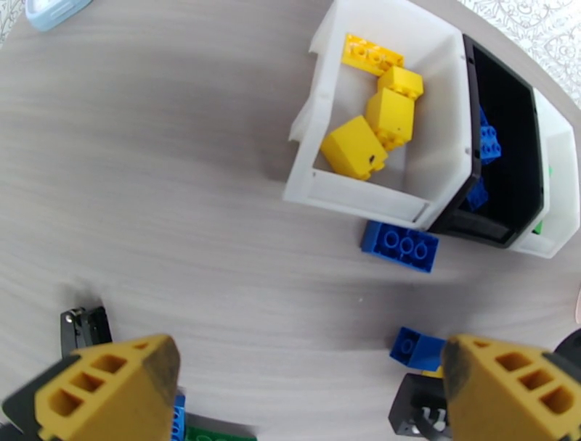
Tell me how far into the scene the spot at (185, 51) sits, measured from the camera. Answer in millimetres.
Approximately 225 millimetres.

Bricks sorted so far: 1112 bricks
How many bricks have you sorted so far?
1112 bricks

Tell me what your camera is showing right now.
Two yellow gripper fingers reach over a greyish table with loose toy bricks and a row of bins holding bricks sorted by colour.

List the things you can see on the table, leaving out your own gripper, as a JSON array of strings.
["white bin with yellow bricks", "black bin with blue bricks", "white bin with green pieces", "loose blue bricks", "green brick", "black objects", "light blue plastic object"]

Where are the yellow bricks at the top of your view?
They are in the larger white bin, next to the black bin.

